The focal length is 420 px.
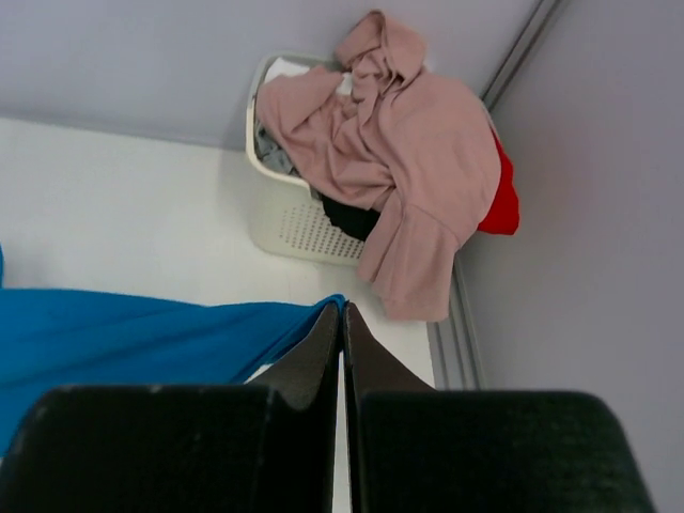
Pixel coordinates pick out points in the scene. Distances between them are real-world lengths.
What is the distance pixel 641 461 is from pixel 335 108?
534 millimetres

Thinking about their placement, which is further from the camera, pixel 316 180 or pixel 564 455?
pixel 316 180

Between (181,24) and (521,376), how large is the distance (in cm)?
69.0

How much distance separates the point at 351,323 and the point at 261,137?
459 mm

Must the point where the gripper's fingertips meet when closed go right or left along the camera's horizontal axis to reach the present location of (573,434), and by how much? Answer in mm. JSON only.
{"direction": "right", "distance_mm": 19}

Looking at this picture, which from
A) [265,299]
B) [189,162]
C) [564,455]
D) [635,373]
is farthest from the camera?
[189,162]

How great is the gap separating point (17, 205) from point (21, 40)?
23.4 cm

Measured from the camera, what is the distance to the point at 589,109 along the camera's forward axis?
0.511 meters

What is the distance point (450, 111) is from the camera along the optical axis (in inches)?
20.42

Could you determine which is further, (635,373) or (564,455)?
(635,373)

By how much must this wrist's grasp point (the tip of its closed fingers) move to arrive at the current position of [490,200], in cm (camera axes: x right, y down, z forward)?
(16.8, -8.5, 33.8)

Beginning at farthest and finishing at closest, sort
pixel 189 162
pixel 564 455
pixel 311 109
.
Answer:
pixel 189 162, pixel 311 109, pixel 564 455

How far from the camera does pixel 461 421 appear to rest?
33 millimetres

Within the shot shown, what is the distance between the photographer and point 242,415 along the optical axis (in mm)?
33

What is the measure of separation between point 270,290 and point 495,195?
0.342 metres

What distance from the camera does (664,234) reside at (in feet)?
1.341

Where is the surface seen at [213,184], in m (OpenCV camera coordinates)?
(-0.226, -0.126, 0.706)

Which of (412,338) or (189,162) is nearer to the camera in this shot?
(412,338)

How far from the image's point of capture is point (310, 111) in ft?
1.762

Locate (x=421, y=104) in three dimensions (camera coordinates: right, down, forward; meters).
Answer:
(0.095, -0.196, 0.527)

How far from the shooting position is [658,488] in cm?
39.4

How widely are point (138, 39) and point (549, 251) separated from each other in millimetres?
649

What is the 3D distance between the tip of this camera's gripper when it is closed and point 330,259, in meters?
0.508

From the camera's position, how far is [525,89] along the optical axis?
24.84 inches

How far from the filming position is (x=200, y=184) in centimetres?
69.9

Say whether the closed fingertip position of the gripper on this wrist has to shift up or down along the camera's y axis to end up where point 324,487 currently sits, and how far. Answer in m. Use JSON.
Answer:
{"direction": "down", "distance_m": 0.022}

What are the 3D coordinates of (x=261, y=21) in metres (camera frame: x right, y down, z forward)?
(-0.120, -0.334, 0.583)
